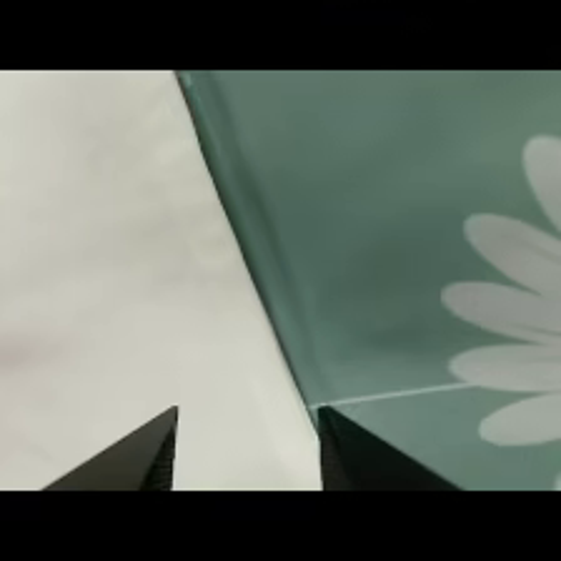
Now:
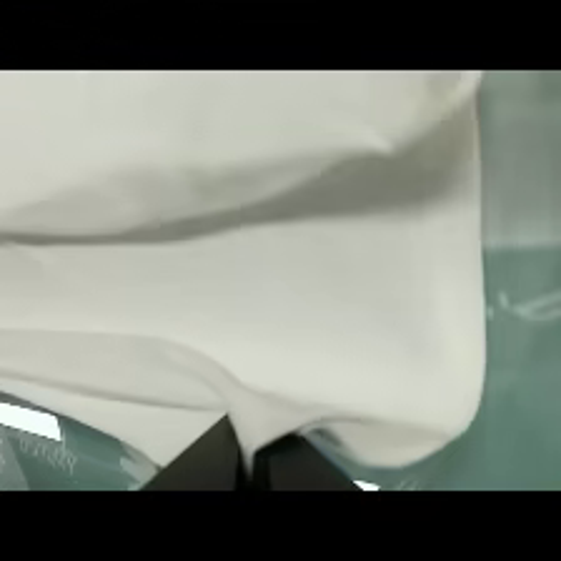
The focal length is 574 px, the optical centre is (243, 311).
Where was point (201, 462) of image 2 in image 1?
on the gripper
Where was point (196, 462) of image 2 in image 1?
on the gripper
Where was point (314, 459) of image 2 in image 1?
on the gripper
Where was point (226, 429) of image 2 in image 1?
on the gripper
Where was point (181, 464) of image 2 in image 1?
on the gripper
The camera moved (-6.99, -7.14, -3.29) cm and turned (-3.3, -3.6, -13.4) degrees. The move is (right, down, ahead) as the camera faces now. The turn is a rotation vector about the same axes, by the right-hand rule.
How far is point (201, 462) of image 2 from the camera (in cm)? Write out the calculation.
Same point in image 1: it moves with the camera, so can't triangulate
Depth ≈ 14.6 cm
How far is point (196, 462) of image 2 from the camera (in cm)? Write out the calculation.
Same point in image 1: it moves with the camera, so can't triangulate
Depth ≈ 14.6 cm
